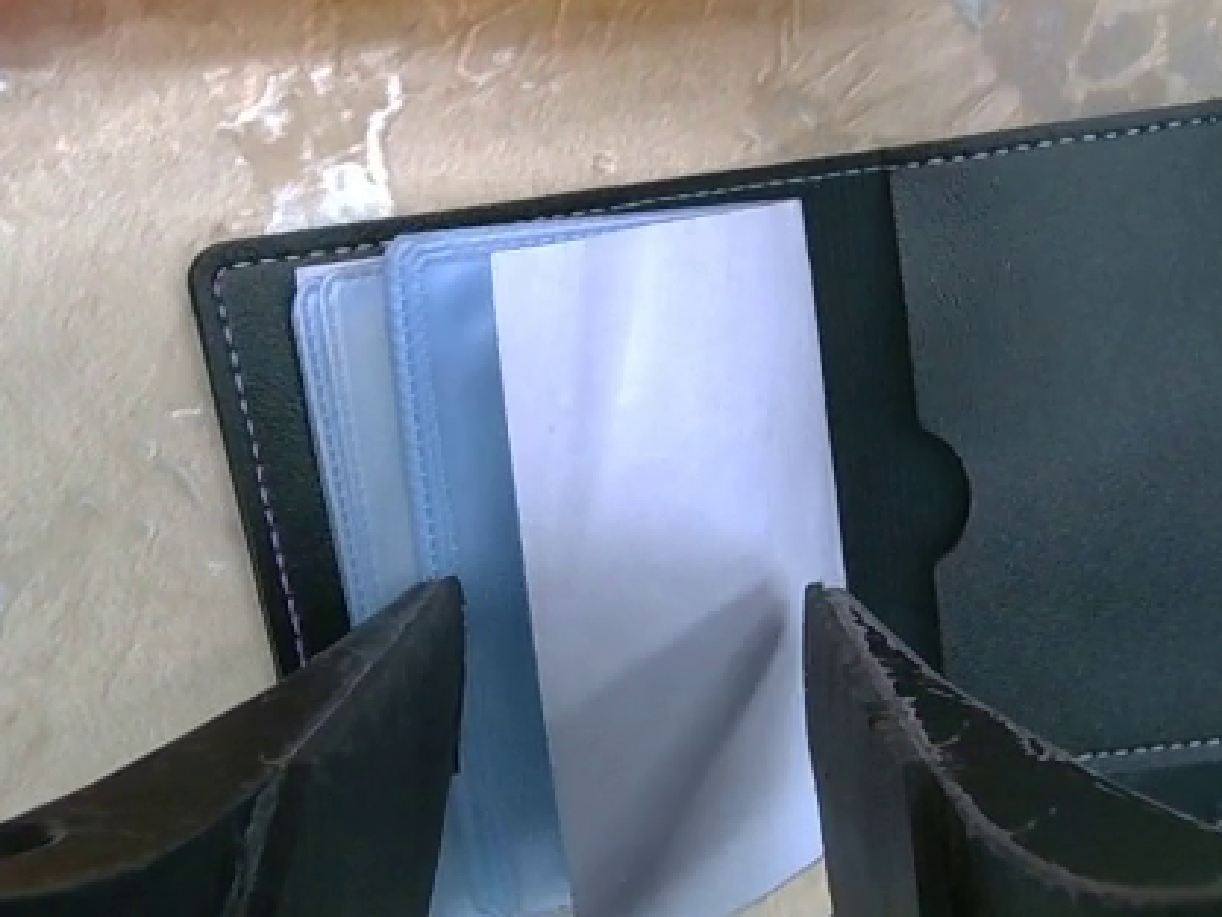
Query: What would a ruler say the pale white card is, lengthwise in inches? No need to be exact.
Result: 4
